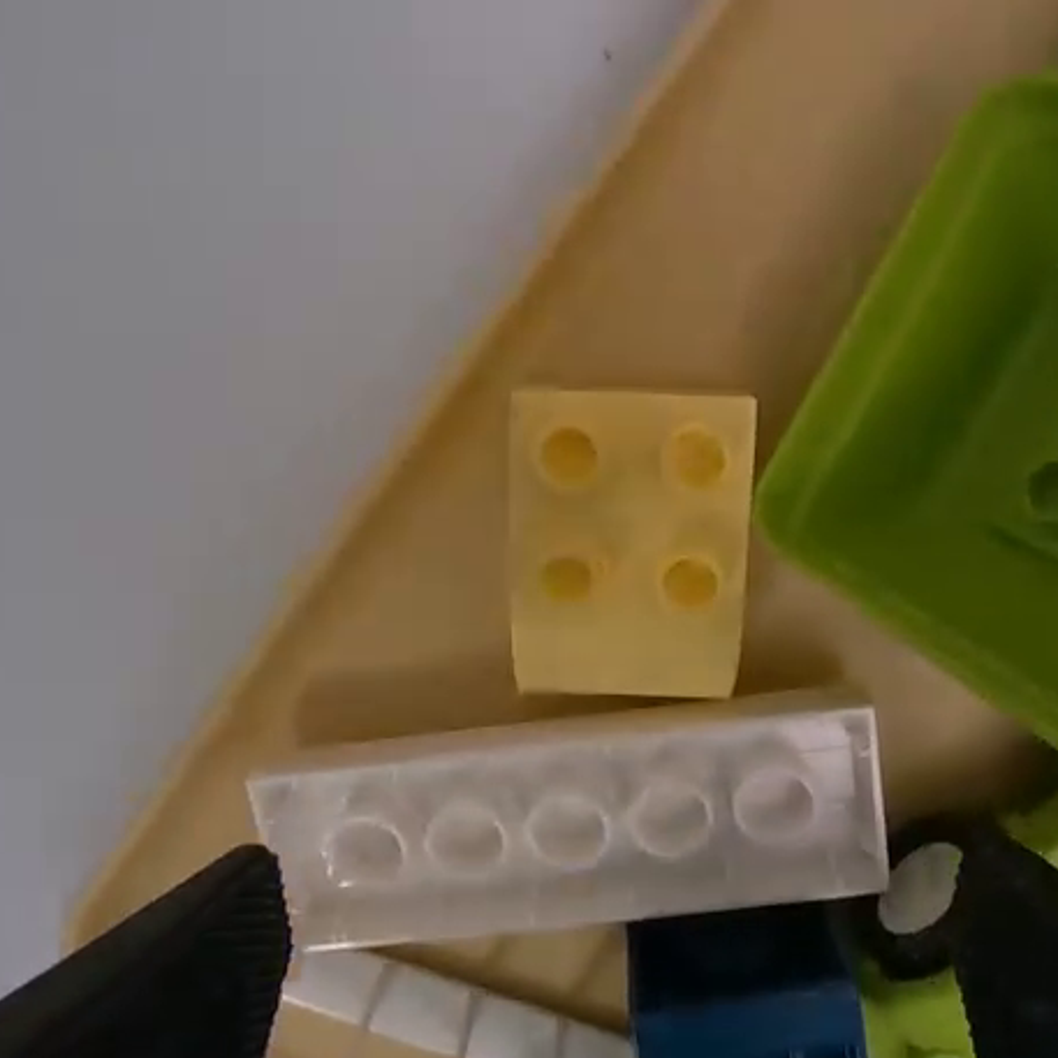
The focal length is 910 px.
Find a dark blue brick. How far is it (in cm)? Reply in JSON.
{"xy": [748, 1019], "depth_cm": 12.9}
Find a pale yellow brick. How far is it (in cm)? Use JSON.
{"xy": [633, 545], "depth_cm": 13.1}
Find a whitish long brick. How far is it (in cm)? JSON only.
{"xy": [570, 829], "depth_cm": 14.1}
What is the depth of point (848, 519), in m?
0.13
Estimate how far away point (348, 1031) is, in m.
0.17
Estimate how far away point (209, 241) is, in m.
0.14
